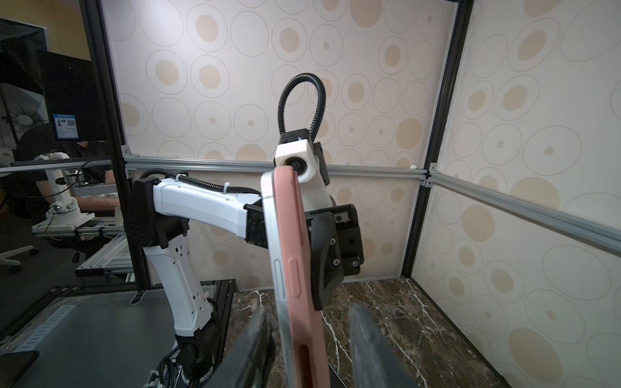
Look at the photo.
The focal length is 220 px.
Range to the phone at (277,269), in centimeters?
11.1 cm
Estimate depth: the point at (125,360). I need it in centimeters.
53.2 cm
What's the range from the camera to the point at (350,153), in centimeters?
77.3 cm
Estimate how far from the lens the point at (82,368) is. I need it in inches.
20.0 in
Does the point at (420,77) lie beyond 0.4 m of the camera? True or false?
true
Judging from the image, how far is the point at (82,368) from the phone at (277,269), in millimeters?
740 mm
